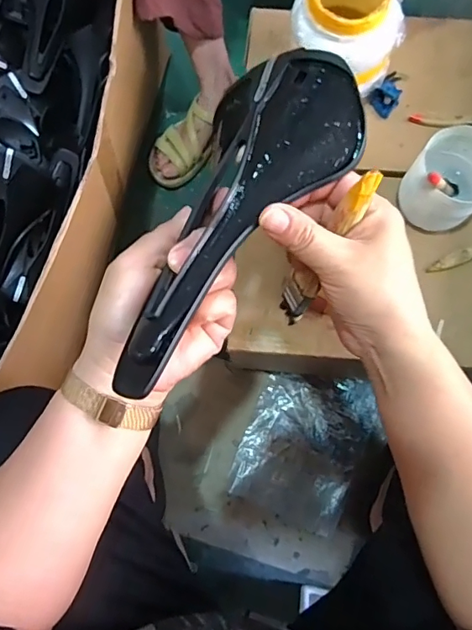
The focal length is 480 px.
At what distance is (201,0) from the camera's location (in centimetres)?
70.1

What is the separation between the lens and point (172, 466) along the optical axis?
0.81 metres

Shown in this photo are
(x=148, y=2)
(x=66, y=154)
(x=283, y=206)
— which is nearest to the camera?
(x=283, y=206)

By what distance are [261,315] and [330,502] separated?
36.7 cm

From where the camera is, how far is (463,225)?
60.9 centimetres

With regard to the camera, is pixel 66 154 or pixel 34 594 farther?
pixel 66 154

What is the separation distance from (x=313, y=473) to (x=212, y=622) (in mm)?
441

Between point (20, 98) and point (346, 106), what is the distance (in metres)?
0.66

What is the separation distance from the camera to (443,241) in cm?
60.9

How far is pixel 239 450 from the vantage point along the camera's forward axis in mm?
797

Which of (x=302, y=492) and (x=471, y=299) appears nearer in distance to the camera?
(x=471, y=299)

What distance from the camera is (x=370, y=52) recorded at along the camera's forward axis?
1.901ft

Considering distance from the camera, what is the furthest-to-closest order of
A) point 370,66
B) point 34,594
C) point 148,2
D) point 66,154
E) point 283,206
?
point 66,154 > point 148,2 > point 370,66 > point 34,594 > point 283,206

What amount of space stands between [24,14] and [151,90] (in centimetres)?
22.7

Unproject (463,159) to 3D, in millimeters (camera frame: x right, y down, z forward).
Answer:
(276, -188, 582)

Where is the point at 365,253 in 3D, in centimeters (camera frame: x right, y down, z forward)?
(7.5, -3.5, 27.7)

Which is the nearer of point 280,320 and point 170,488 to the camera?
point 280,320

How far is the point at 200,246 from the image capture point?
10.90 inches

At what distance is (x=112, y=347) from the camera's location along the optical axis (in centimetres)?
28.3

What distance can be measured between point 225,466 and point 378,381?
538 millimetres

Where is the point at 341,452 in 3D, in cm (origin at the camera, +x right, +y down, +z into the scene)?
(17.2, 22.3, 78.9)

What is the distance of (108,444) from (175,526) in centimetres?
55.3

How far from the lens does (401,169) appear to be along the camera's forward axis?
1.986ft
